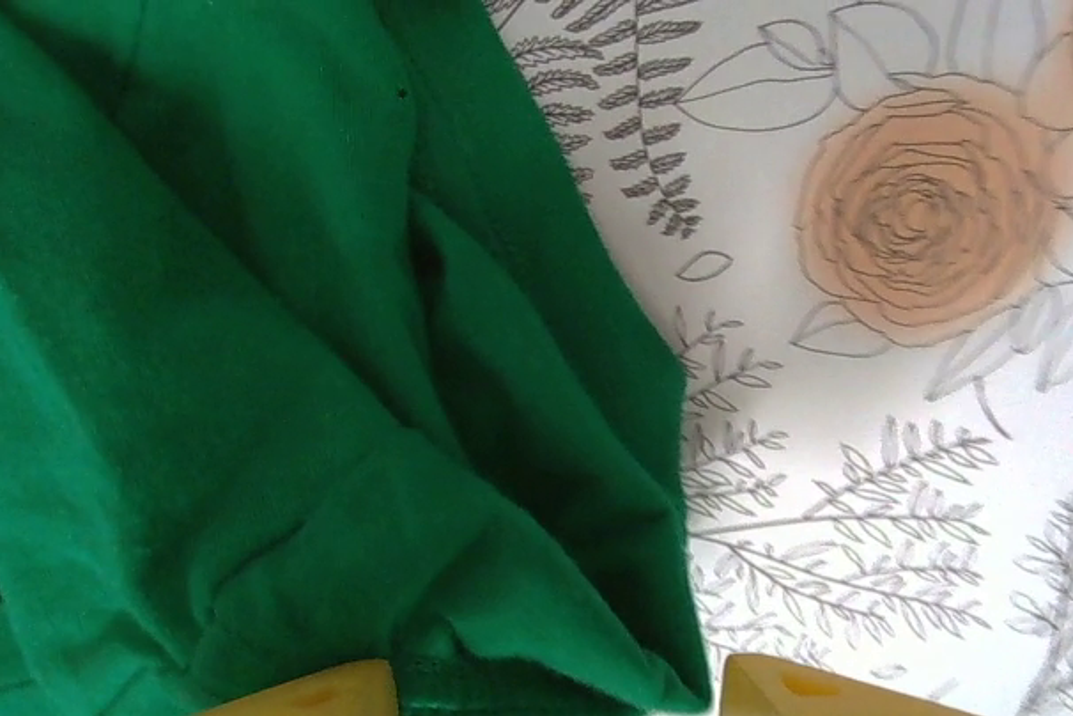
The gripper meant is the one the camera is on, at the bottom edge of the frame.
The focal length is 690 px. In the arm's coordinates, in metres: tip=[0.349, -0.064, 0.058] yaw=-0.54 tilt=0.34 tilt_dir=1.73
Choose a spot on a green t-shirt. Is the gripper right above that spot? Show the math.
Green t-shirt: at (245, 390)
Going straight down, the gripper lands at: (561, 682)
Error right in the picture ~ -0.041 m
Error up in the picture ~ 0.041 m
Picture right, in the arm's axes = (cos(yaw), sin(yaw)) = (cos(-0.54), sin(-0.54)) = (0.858, -0.514)
Picture up, in the arm's axes = (-sin(yaw), cos(yaw)) = (0.514, 0.858)
Move = error right * picture right + error up * picture up = -0.041 * (0.858, -0.514) + 0.041 * (0.514, 0.858) = (-0.014, 0.056) m
Target = tip + move = (0.349, -0.064) + (-0.014, 0.056) = (0.335, -0.008) m
Length of the move = sqrt((-0.014)**2 + 0.056**2) = 0.058 m
Lined up (within 0.02 m)? 0.058 >= 0.02, so no
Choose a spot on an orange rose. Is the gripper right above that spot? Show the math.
Orange rose: at (918, 204)
Going straight down, the gripper lands at: (561, 682)
Error right in the picture ~ 0.052 m
Error up in the picture ~ 0.066 m
Picture right, in the arm's axes = (cos(yaw), sin(yaw)) = (cos(-0.54), sin(-0.54)) = (0.858, -0.514)
Picture up, in the arm's axes = (-sin(yaw), cos(yaw)) = (0.514, 0.858)
Move = error right * picture right + error up * picture up = 0.052 * (0.858, -0.514) + 0.066 * (0.514, 0.858) = (0.079, 0.030) m
Target = tip + move = (0.349, -0.064) + (0.079, 0.030) = (0.428, -0.034) m
Length of the move = sqrt(0.079**2 + 0.030**2) = 0.085 m
Lined up (within 0.02 m)? 0.085 >= 0.02, so no
